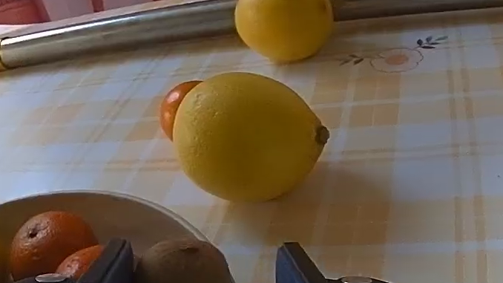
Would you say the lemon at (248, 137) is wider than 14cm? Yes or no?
No
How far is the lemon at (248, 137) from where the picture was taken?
The depth is 21.5cm.
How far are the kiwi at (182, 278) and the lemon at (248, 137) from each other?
Straight line: 9.2cm.
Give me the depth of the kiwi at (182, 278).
13.3cm, roughly.
